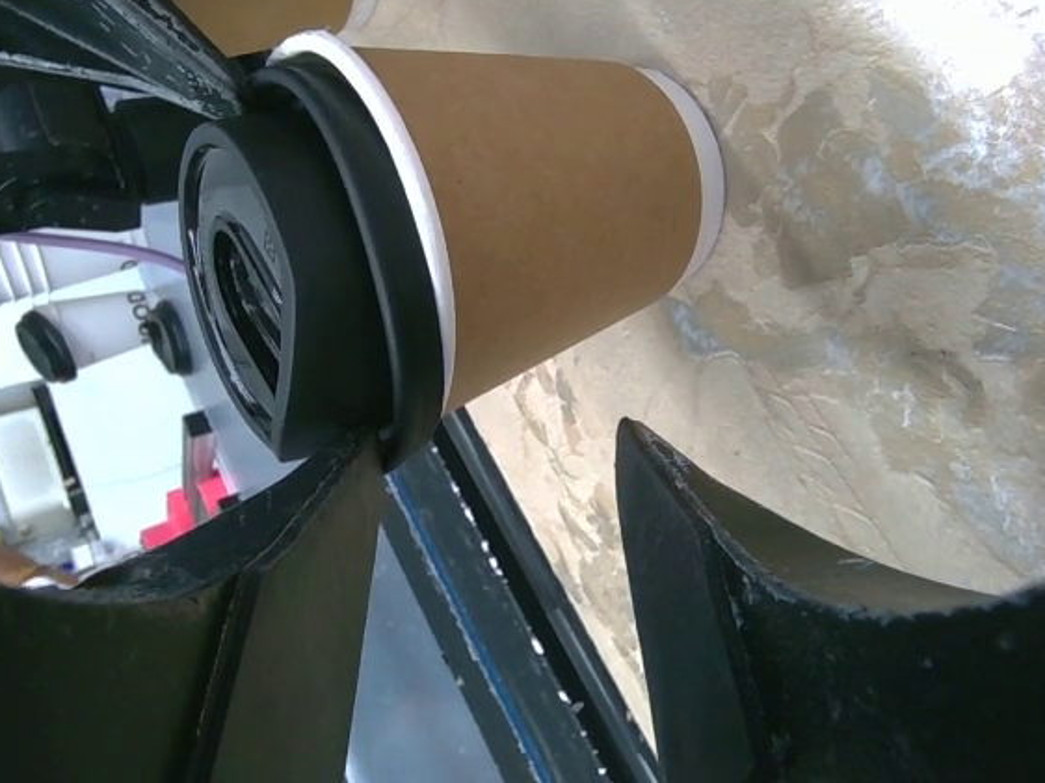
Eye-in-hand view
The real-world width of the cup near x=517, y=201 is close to 7.4 cm.
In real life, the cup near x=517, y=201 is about 11.9 cm long.
